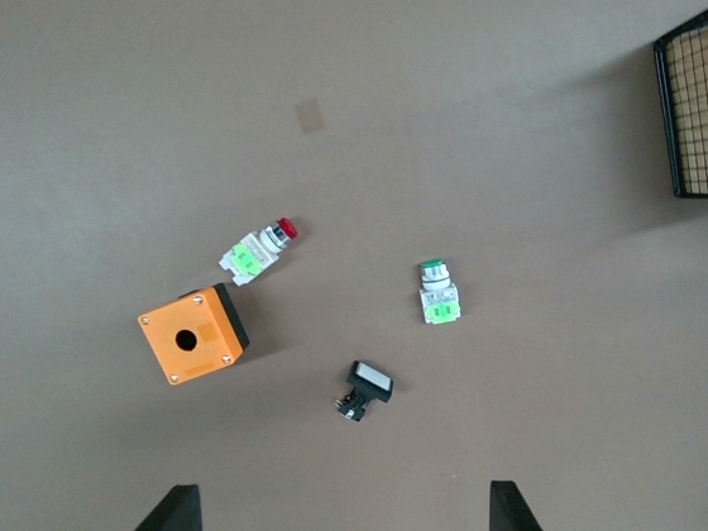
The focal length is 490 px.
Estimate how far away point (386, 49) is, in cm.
47.6
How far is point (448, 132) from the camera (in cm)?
49.4
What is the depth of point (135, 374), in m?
0.555
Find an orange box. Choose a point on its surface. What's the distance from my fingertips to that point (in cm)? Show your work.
Where the fingertips would meet: at (348, 494), depth ≈ 16.4 cm
Orange box: at (196, 338), depth ≈ 48.1 cm
Ahead = object depth - fingertip depth = 48.1 - 16.4 = 31.7 cm
Right of the fingertips ≈ -17.0 cm
Down from the fingertips ≈ -3.3 cm
Distance = sqrt(ahead^2 + right^2 + down^2) = sqrt(31.7^2 + (-17.0)^2 + (-3.3)^2) = 36.1 cm
